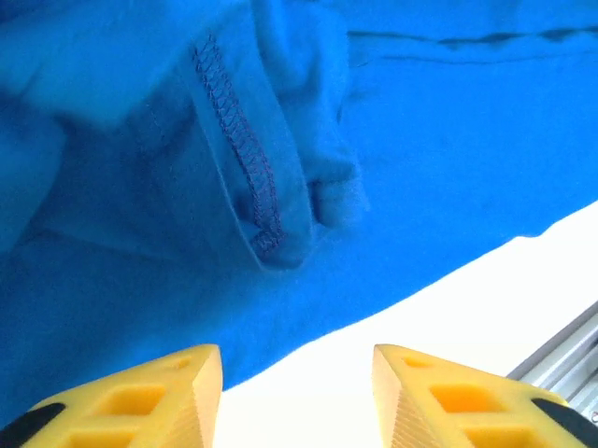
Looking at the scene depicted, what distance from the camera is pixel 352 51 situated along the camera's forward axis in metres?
0.144

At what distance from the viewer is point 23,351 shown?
101 millimetres

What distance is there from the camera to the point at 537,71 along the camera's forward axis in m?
0.215

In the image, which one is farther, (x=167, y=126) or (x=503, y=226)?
(x=503, y=226)

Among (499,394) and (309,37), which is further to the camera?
(309,37)

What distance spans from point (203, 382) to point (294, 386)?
9.0 cm

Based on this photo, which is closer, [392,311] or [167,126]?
[167,126]

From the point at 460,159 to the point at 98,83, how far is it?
0.167 meters

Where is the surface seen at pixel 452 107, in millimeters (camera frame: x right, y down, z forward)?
(79, -58, 181)

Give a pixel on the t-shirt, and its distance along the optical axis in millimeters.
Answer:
(448, 159), 185 millimeters

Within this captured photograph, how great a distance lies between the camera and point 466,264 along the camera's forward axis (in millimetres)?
210

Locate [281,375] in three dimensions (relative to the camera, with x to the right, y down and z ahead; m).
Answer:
(-0.005, 0.064, 0.155)

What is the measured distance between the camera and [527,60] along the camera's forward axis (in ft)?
0.684

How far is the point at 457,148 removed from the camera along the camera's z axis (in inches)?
7.39

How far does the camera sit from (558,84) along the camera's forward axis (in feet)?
0.746

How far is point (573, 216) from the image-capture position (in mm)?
267

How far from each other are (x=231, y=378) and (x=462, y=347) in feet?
0.498

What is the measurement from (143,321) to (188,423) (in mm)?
55
